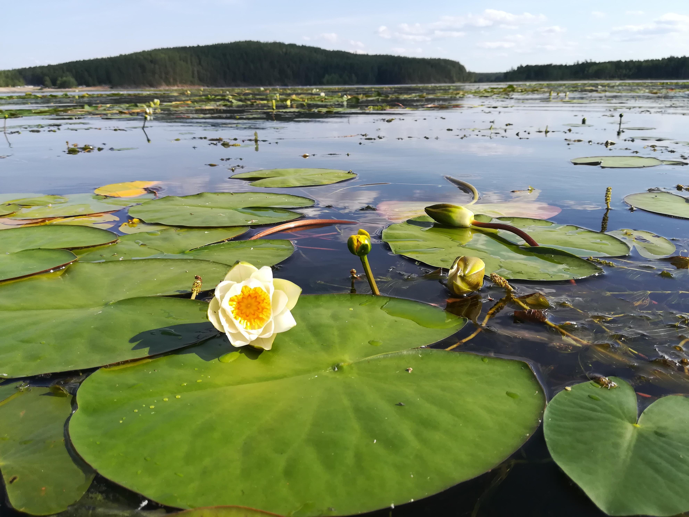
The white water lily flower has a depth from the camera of 15 inches.
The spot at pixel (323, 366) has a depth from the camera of 15 inches.
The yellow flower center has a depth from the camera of 15 inches.
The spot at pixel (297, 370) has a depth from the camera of 15 inches.
